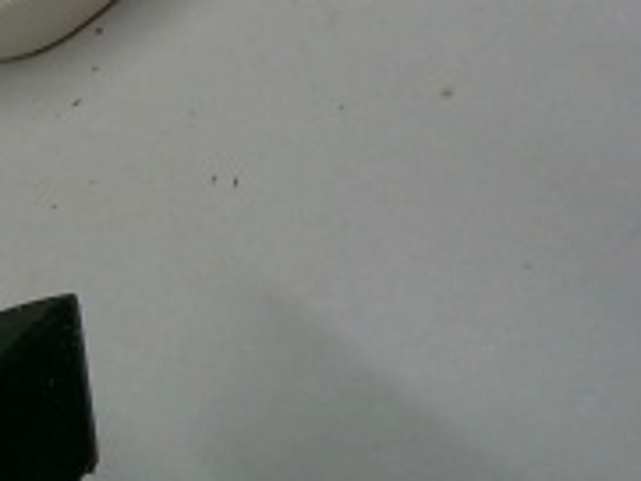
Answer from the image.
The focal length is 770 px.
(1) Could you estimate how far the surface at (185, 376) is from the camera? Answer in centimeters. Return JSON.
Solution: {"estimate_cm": 12.5}
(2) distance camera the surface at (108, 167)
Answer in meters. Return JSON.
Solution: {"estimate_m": 0.154}
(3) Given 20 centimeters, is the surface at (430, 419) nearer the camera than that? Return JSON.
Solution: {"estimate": true}
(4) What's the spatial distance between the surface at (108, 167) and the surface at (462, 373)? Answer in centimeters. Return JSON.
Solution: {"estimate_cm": 8.2}
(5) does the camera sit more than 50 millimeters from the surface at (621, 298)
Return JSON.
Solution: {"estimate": true}
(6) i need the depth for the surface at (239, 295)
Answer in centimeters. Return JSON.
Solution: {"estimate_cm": 13.0}
